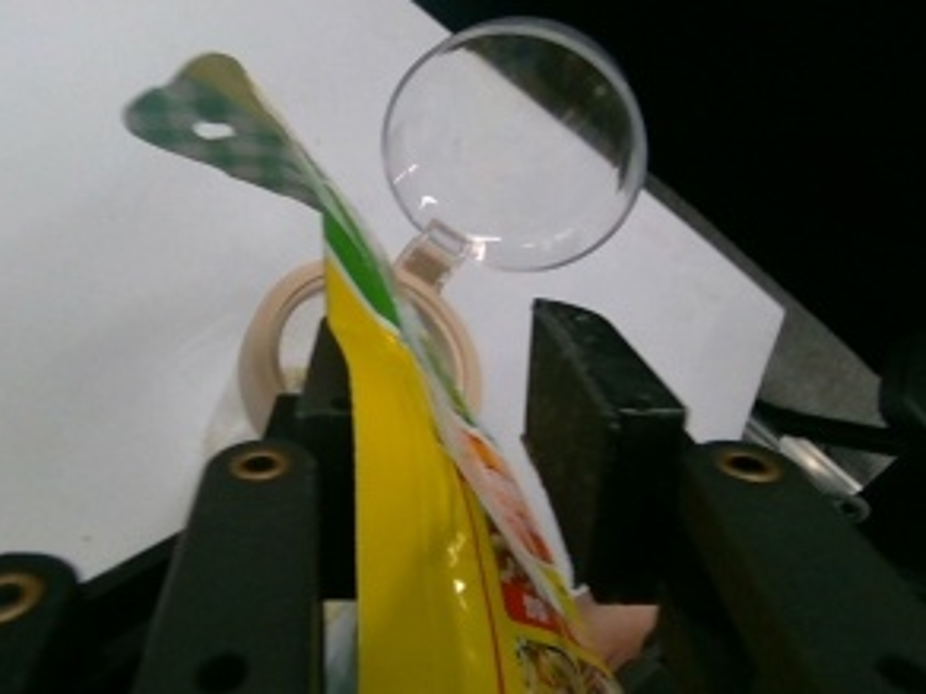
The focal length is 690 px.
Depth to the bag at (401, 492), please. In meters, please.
0.076 m
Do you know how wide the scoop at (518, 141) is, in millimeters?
77 mm
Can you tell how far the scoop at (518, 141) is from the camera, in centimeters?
20.7 cm
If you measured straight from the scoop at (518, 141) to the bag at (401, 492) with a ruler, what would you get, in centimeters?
15.7 cm
